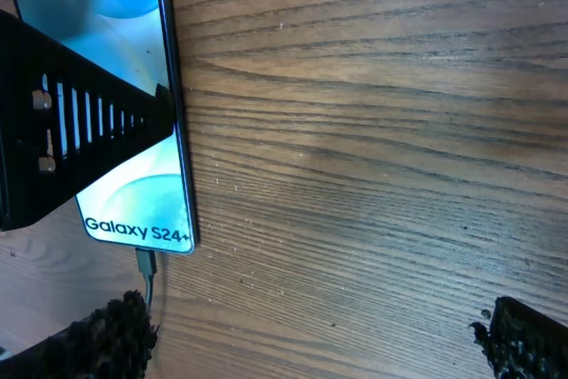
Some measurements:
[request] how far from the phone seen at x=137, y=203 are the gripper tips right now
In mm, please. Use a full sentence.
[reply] The distance separating the phone seen at x=137, y=203 from the fingertips is 166 mm.
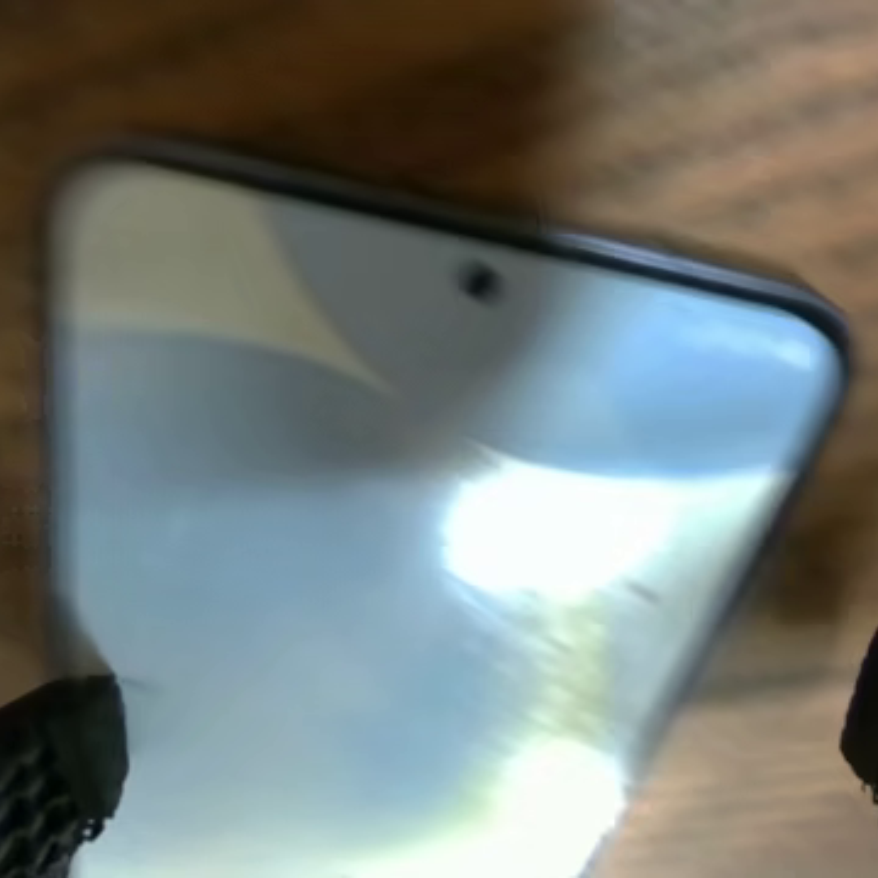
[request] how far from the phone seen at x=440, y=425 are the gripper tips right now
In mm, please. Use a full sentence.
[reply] The distance separating the phone seen at x=440, y=425 from the fingertips is 37 mm.
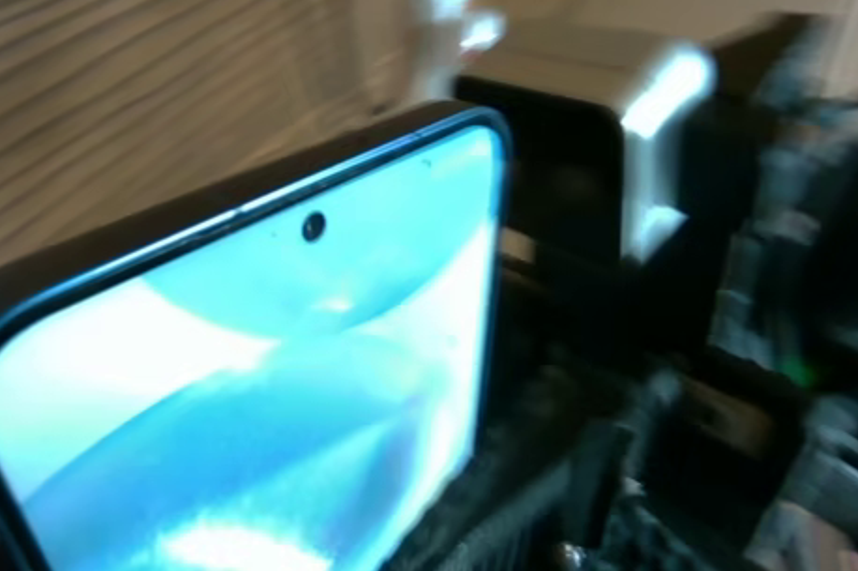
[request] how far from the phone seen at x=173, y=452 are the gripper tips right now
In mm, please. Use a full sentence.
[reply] The distance separating the phone seen at x=173, y=452 from the fingertips is 36 mm.
